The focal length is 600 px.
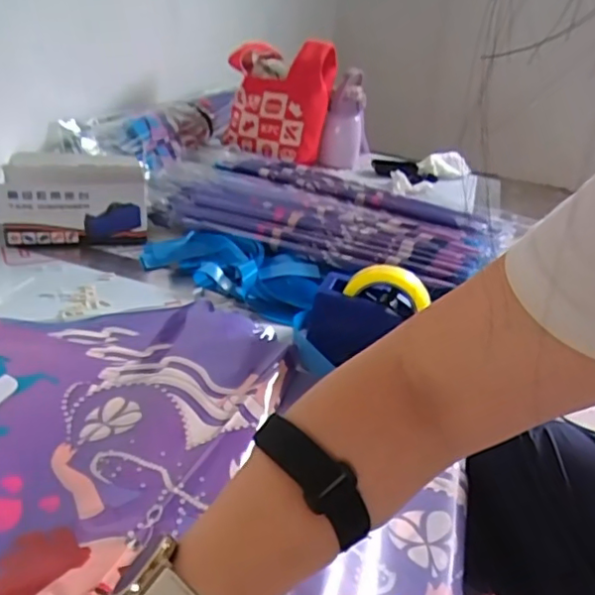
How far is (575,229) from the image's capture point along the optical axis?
0.911 ft

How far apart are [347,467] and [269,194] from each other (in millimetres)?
827

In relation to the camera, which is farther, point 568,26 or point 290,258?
point 568,26

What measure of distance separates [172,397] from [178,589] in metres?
0.371

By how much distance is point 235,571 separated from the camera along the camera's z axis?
29.0cm

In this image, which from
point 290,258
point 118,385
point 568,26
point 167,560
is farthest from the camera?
point 568,26

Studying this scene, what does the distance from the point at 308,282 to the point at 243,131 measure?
0.714 m

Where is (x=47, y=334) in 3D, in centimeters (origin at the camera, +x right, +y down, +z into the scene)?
(-31.7, 4.7, 75.9)

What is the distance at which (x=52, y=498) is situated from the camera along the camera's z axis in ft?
1.755

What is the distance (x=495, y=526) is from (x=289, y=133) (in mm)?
1020

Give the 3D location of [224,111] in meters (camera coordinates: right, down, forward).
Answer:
(-0.198, -0.504, 1.627)

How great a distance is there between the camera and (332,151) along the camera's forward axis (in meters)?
1.511

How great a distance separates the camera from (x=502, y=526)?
2.298ft

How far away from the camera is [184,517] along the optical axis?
0.508 meters

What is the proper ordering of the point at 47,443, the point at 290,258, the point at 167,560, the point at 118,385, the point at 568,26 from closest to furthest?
1. the point at 167,560
2. the point at 47,443
3. the point at 118,385
4. the point at 290,258
5. the point at 568,26

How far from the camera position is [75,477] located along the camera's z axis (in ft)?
1.816

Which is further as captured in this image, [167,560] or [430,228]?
[430,228]

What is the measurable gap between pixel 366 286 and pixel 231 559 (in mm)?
480

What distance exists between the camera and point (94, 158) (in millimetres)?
1146

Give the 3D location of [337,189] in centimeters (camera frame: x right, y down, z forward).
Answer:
(7.8, -20.9, 116.4)

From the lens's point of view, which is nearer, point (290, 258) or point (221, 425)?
point (221, 425)

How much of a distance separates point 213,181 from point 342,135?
1.770ft

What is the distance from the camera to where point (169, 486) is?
535 mm
